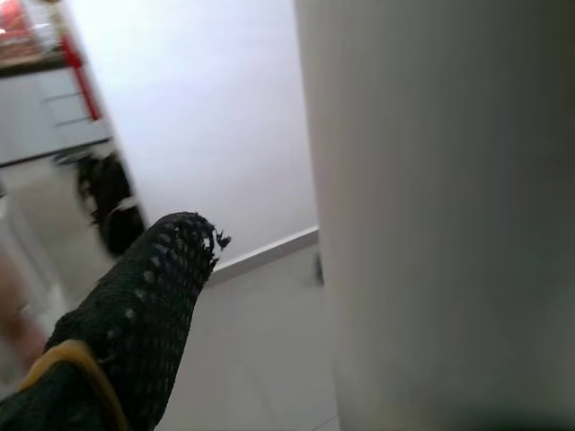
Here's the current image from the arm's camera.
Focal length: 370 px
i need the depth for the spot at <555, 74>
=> 12.5 cm.
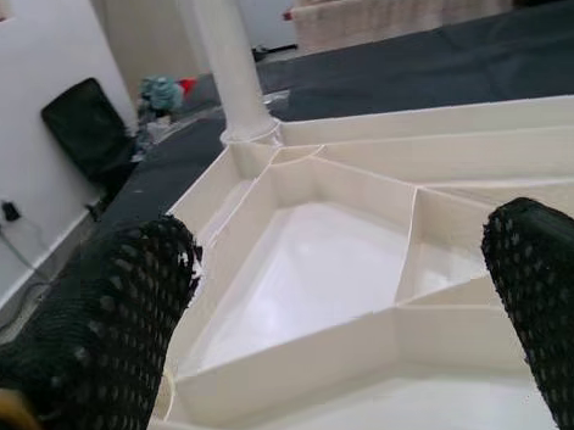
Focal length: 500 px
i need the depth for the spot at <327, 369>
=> 20.0 cm.
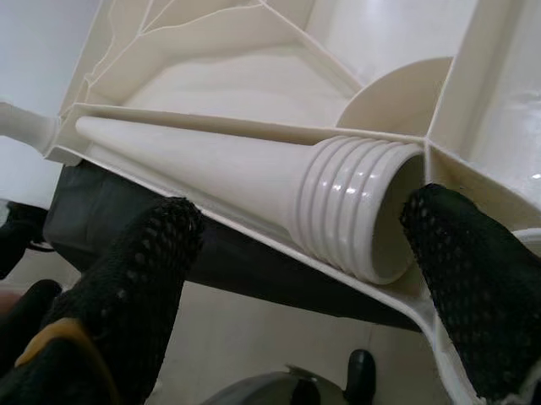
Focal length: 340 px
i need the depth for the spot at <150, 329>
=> 6.5 cm.
